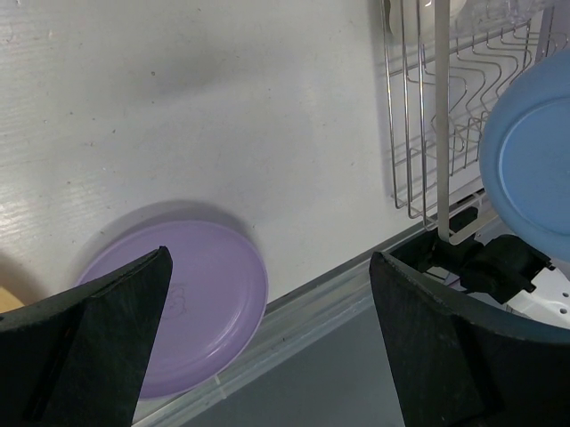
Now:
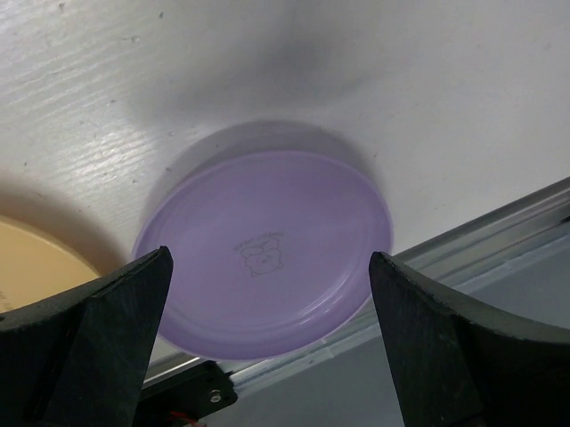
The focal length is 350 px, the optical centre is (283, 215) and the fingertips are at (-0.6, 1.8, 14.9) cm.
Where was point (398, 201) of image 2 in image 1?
[270, 259]
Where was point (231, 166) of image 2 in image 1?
[151, 231]
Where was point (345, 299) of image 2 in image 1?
[238, 333]
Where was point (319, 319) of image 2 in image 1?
[220, 352]
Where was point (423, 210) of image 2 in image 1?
[288, 266]
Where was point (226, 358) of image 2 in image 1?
[149, 396]
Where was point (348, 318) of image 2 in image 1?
[238, 353]
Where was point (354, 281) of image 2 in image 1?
[242, 320]
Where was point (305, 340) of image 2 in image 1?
[211, 372]
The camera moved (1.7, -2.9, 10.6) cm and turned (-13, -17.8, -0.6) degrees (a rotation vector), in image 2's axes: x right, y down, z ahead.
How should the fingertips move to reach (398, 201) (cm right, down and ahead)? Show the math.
Match in image 1: (270, 259)
Lens distortion: small
With the camera's turn undone = (270, 259) rotated by (13, 17.8, 0.6) degrees = (382, 179)
Shift in y = 179 - 201 = -22 px
Pixels from centre = 179 - 215 = -36 px
Depth = (focal length · move down - pixels from centre · move ahead) / shift = (350 · (-2.9) - (-36) · 10.6) / (-22) = (-1015 - (-381.6)) / (-22) = -633.4 / (-22) = 28.8 cm
Right of the camera = (x - centre x) · depth / focal length = (398 - 283) · 28.8 / 350 = 9.5 cm
Down from the camera = (y - centre y) · depth / focal length = (201 - 215) · 28.8 / 350 = -1.2 cm
From the fingertips = (right, down, depth) - fingertips = (9.5, -1.2, 28.8) - (-0.6, 1.8, 14.9) = (10.1, -3.0, 13.9) cm
Between the fingers? no
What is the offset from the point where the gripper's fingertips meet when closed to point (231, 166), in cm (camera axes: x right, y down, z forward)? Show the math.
Match in image 1: (151, 231)
Lens distortion: small
With the camera's turn undone = (151, 231) rotated by (13, 17.8, 0.6) degrees = (265, 151)
Shift in x = 265 - 231 = 34 px
Pixels from centre = 265 - 283 = -18 px
Depth = (focal length · move right - pixels from centre · move ahead) / shift = (350 · 1.7 - (-18) · 10.6) / 34 = (595 - (-190.8)) / 34 = 785.8 / 34 = 23.1 cm
Right of the camera = (x - centre x) · depth / focal length = (231 - 283) · 23.1 / 350 = -3.4 cm
Down from the camera = (y - centre y) · depth / focal length = (166 - 215) · 23.1 / 350 = -3.2 cm
From the fingertips = (right, down, depth) - fingertips = (-3.4, -3.2, 23.1) - (-0.6, 1.8, 14.9) = (-2.8, -5.0, 8.2) cm
Between the fingers? no
